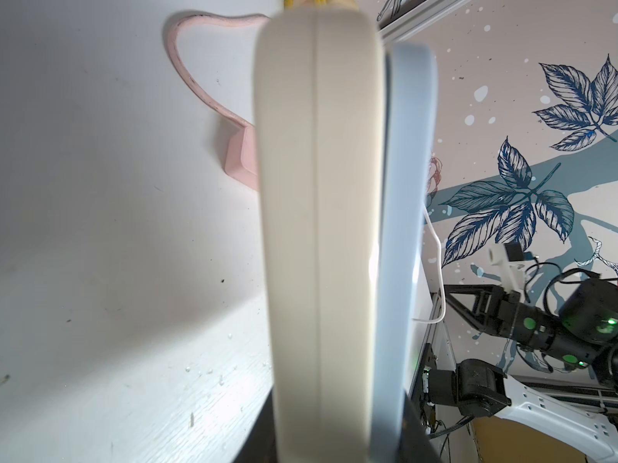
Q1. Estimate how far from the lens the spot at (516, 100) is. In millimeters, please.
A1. 587 millimeters

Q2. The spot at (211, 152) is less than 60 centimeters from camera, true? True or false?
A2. true

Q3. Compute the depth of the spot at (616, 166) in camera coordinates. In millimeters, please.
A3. 520 millimeters

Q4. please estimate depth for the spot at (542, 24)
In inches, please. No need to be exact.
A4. 21 inches

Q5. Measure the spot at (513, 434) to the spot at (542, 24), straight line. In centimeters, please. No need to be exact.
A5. 113 centimeters

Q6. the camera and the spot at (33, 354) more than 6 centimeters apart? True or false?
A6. true

